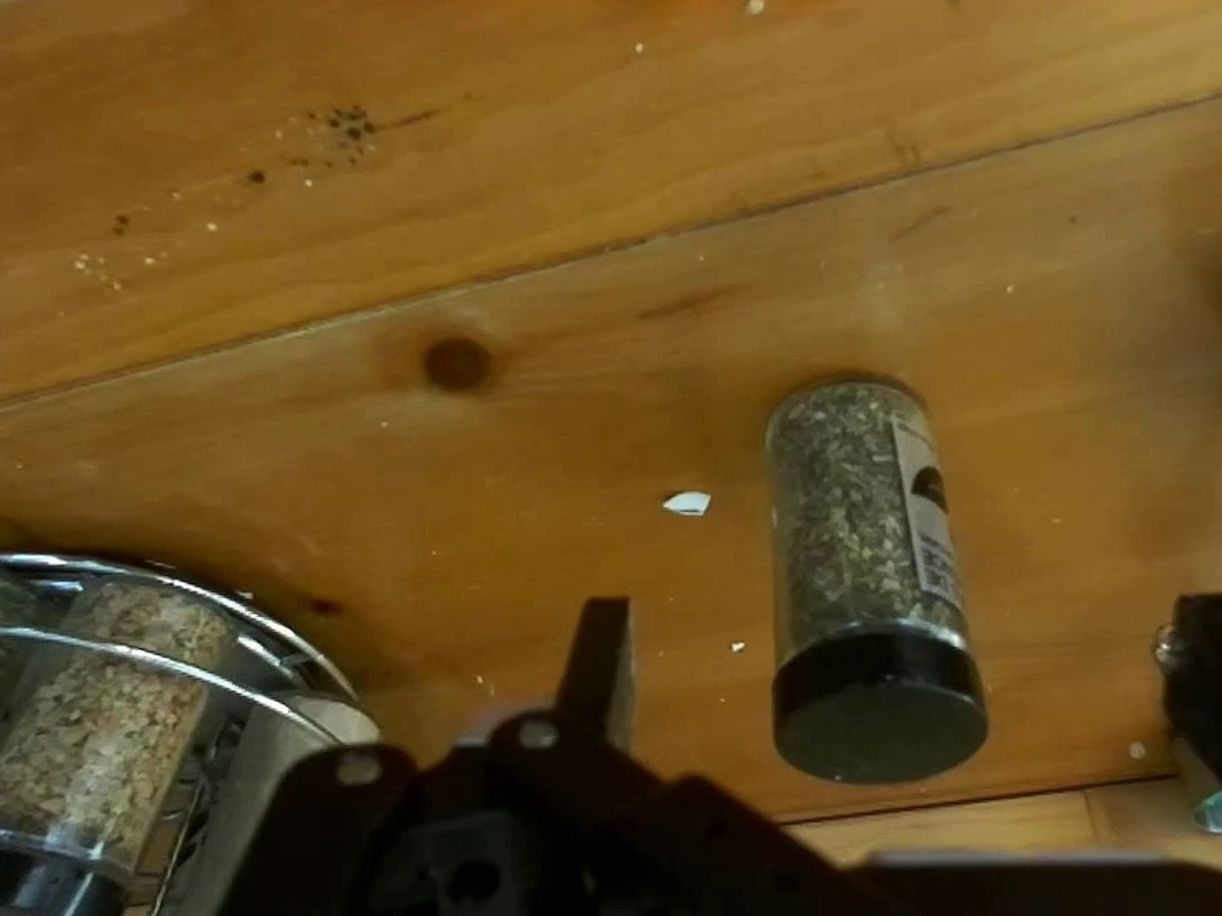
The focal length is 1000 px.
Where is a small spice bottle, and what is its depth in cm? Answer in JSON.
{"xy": [879, 698], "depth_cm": 19.7}
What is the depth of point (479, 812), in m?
0.111
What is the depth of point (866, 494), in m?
0.226
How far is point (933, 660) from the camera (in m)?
0.199
